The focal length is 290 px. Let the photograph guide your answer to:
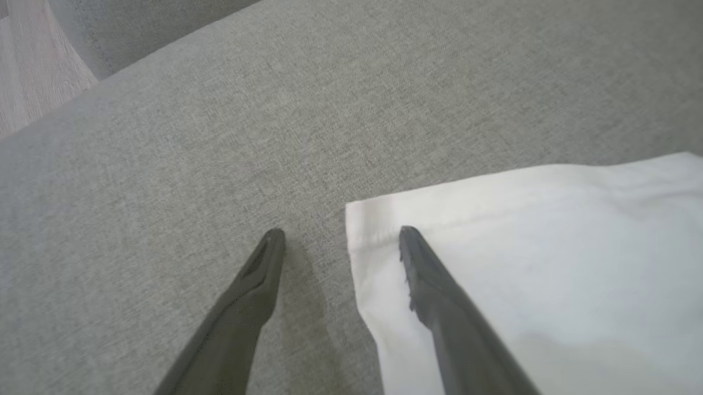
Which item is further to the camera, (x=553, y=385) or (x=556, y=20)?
(x=556, y=20)

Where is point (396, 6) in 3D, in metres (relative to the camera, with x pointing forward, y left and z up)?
(0.141, -0.022, 0.094)

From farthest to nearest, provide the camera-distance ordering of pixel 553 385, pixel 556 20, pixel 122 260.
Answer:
1. pixel 556 20
2. pixel 122 260
3. pixel 553 385

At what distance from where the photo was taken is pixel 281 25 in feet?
0.465

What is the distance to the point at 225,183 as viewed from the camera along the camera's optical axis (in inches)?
4.56

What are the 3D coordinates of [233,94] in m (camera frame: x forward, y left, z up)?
(0.130, 0.054, 0.047)

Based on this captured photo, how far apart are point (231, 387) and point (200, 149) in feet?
0.308

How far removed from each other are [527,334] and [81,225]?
6.74 inches

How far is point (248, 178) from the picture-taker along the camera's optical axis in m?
0.116

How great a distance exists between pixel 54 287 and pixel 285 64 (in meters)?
0.133

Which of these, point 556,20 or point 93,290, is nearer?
point 93,290

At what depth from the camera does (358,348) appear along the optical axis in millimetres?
97

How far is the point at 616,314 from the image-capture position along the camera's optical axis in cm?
9.4

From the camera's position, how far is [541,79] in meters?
0.125

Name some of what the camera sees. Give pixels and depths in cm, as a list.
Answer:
- sleeve (554, 251): 10.3 cm

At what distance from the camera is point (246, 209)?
4.41 inches

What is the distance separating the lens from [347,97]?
0.125 meters

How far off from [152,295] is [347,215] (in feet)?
0.255
